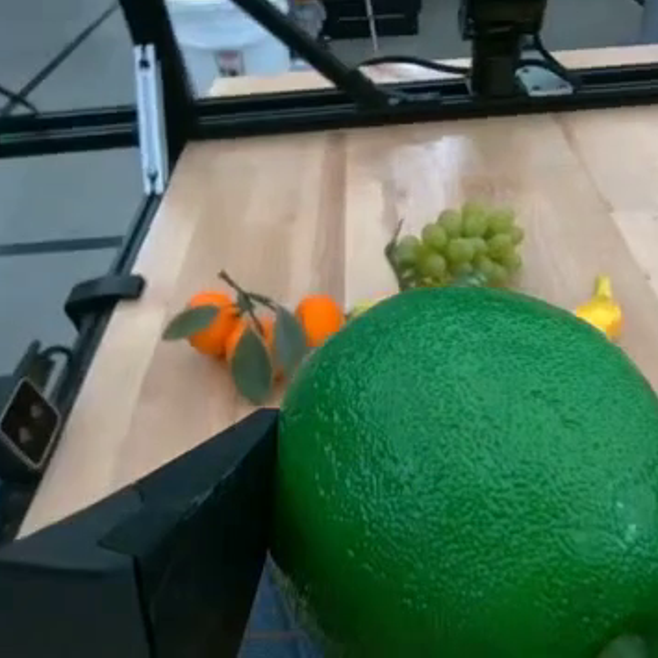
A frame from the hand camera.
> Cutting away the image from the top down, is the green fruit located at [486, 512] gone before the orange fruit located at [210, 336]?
No.
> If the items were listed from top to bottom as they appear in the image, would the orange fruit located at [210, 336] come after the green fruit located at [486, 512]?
No.
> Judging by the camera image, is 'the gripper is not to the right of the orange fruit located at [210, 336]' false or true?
False.
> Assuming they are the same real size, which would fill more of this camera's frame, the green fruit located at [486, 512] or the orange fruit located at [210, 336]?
The green fruit.
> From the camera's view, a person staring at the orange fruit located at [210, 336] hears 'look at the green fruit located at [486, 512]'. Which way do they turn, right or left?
Right.
